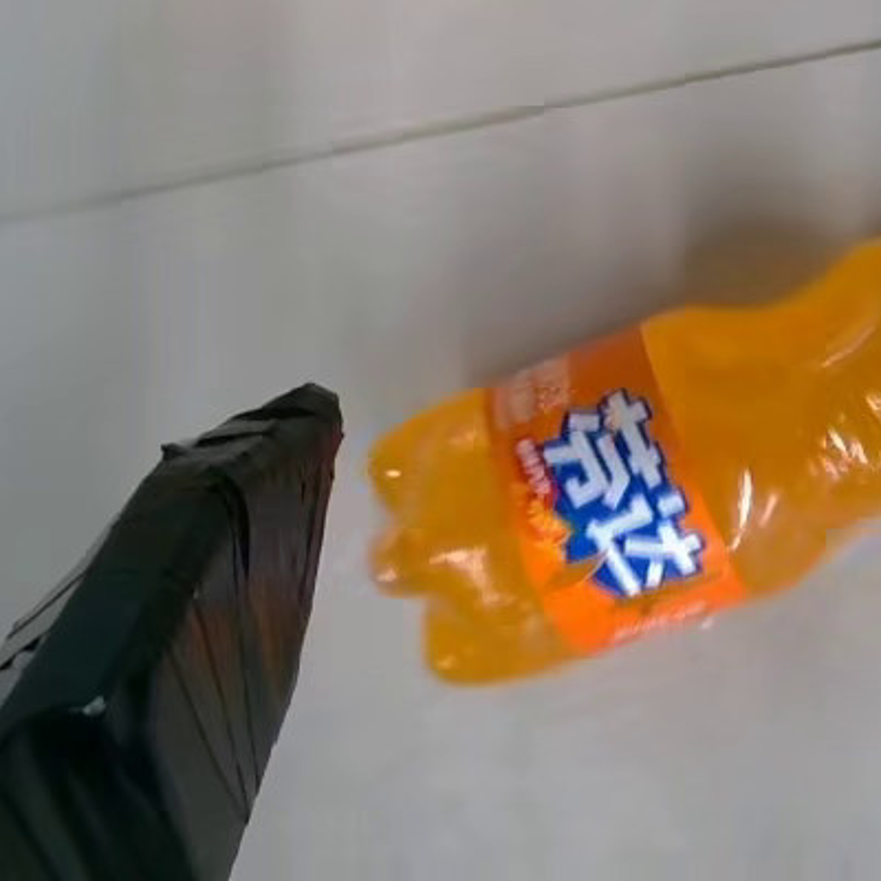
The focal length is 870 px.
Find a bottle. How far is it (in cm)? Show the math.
Location: (655, 479)
Opposite edges: (729, 309), (818, 563)
Apparent size = sqrt((818 - 729)**2 + (563 - 309)**2) = 269 px
Real size ~ 4.9 cm
Depth = focal length * real size / apparent size = 870 * 4.9 / 269 = 15.8 cm
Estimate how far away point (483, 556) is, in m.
0.161
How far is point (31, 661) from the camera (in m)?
0.058
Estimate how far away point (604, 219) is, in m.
0.203
